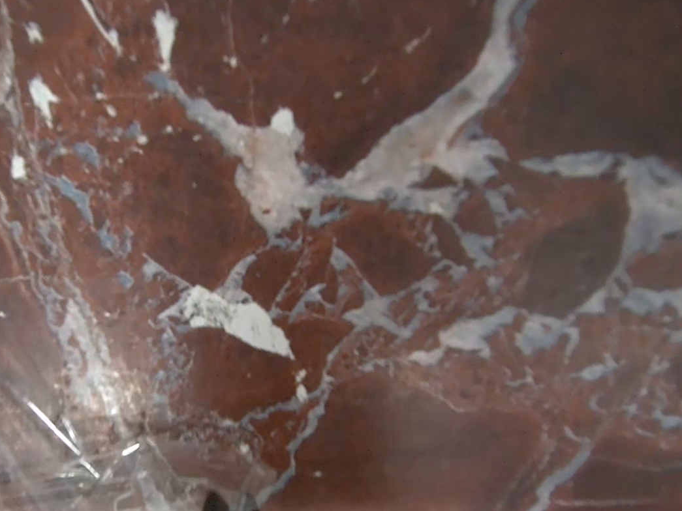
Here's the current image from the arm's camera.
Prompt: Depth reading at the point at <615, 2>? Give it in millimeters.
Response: It's about 102 mm away.

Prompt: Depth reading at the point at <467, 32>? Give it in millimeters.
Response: It's about 97 mm away.

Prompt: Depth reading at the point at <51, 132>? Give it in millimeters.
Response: It's about 83 mm away.

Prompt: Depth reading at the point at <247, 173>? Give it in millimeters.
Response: It's about 93 mm away.

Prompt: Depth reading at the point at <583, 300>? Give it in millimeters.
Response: It's about 113 mm away.

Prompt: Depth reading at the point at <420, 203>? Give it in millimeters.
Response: It's about 102 mm away.

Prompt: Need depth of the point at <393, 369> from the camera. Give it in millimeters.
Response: Approximately 108 mm.

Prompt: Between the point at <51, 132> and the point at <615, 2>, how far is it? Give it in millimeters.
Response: Straight line: 116 mm.

